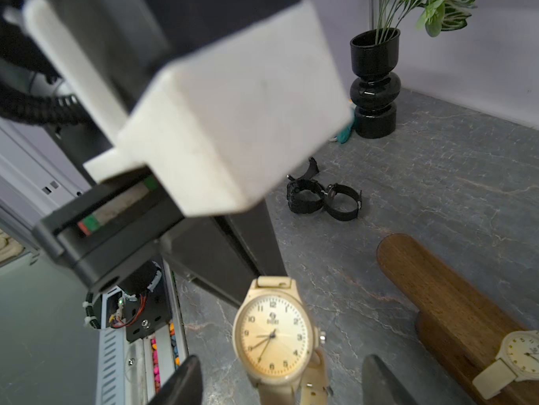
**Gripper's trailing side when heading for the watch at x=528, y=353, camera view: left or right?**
left

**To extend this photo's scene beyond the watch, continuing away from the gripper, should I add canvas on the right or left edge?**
right

